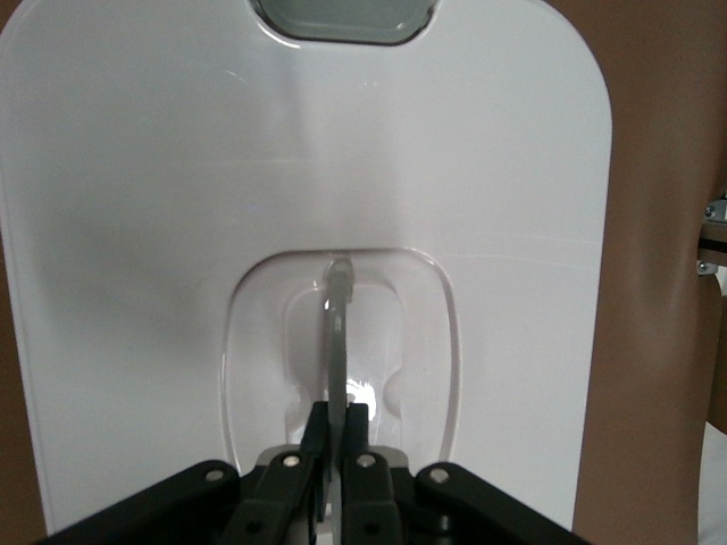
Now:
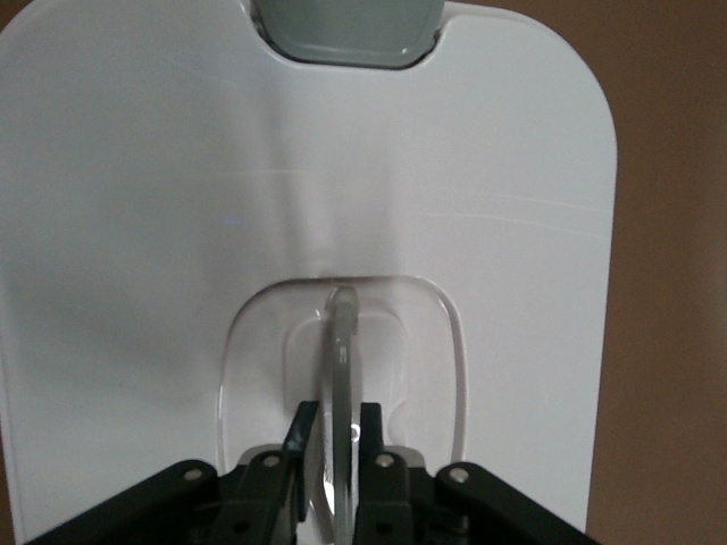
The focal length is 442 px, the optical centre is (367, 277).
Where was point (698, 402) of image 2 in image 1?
[620, 374]
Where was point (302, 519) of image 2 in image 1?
on the gripper
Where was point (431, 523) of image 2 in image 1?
on the gripper
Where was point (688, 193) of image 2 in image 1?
[611, 207]
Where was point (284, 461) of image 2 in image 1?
on the gripper
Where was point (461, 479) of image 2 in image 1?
on the gripper
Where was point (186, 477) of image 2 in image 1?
on the gripper
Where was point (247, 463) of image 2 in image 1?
on the gripper
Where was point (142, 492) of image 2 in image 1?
on the gripper
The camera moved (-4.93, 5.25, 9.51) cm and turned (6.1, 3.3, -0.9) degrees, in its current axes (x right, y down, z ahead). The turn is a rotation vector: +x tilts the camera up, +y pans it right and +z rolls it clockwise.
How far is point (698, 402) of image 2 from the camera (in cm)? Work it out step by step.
In image 1: (620, 374)
Lens distortion: small
With the camera's turn undone = (620, 374) rotated by (-6.1, -3.3, 0.9) degrees = (592, 425)
Shift in x = 592 - 698 = -106 px
Pixels from centre = 592 - 367 = 225 px
Depth = (focal length · move right - pixels from centre · move ahead) / shift = (442 · (-4.93) - 225 · 9.51) / (-106) = (-2179.06 - 2139.75) / (-106) = -4318.81 / (-106) = 40.7 cm
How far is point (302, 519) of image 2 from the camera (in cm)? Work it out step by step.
In image 1: it moves with the camera, so can't triangulate
Depth by eye ≈ 13.2 cm
